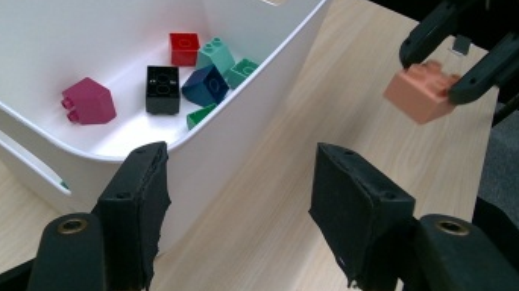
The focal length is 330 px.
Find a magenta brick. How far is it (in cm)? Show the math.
Location: (88, 100)
Edges: (67, 112), (110, 94)
Apparent span = √((110 − 67)² + (112 − 94)²) = 47 px
Real span ≈ 4.3 cm
Distance = focal length × real span ÷ apparent span = 330 × 4.3 ÷ 47 = 30.2 cm
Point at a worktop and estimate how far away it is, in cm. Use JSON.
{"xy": [272, 222], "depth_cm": 27.6}
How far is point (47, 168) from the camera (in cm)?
27.1
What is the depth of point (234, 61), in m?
0.363
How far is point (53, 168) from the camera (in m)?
0.149
